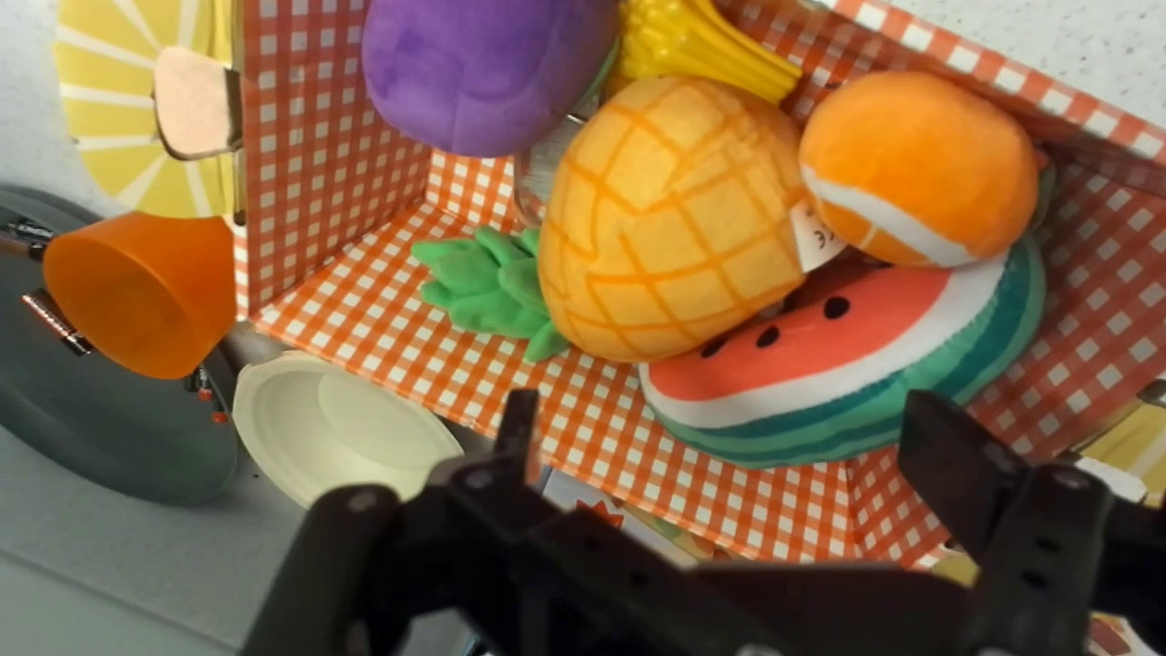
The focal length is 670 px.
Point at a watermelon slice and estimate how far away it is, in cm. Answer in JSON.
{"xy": [787, 394], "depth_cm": 19.4}
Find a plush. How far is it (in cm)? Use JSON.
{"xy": [666, 242], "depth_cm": 18.0}
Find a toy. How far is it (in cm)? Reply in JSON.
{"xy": [916, 153], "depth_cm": 14.6}
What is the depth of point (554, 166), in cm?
25.6
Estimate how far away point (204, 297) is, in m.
0.318
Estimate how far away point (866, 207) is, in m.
0.155
